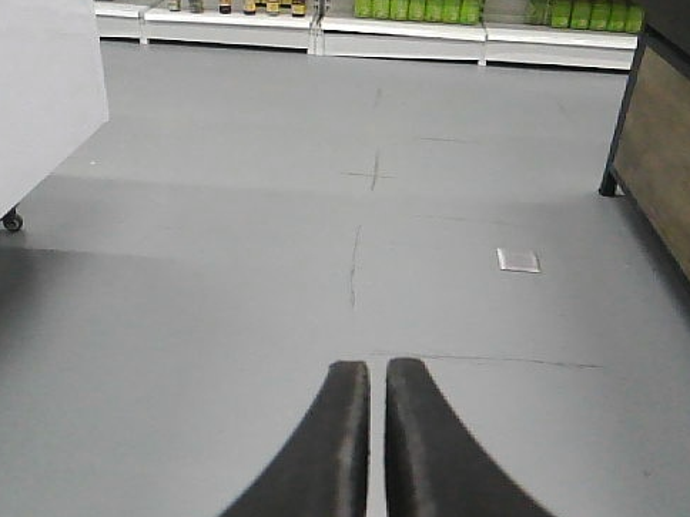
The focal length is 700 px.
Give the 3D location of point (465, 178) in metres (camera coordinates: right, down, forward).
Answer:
(0.430, -0.287, 2.508)

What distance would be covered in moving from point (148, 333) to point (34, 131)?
51.2 centimetres

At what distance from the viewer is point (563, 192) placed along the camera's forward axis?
2433 mm

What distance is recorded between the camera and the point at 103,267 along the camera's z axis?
192.3 centimetres

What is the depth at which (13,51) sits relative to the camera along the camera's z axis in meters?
1.43

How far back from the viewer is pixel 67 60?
5.462 feet

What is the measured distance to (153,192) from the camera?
2312 mm

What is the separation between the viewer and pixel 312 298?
182.6 centimetres

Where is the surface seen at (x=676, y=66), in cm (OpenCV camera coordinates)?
(87.3, -50.9, 182.8)

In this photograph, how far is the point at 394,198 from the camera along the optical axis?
2350 mm

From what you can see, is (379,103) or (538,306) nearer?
(538,306)

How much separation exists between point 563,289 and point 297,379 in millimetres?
794

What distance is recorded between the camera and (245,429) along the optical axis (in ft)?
4.67

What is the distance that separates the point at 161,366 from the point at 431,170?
1347 mm

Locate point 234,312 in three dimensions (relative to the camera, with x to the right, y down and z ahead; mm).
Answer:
(-273, 133, 1759)

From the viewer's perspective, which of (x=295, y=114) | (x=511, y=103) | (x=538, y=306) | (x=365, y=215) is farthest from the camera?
(x=511, y=103)

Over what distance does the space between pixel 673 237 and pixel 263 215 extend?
3.879 feet

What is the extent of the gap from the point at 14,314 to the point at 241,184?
88.6 centimetres

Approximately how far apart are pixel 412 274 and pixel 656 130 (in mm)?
811

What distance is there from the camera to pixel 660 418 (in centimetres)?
148.2

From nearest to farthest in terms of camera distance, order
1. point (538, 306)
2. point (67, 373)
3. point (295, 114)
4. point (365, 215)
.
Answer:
point (67, 373) → point (538, 306) → point (365, 215) → point (295, 114)

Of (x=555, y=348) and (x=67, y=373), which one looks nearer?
(x=67, y=373)
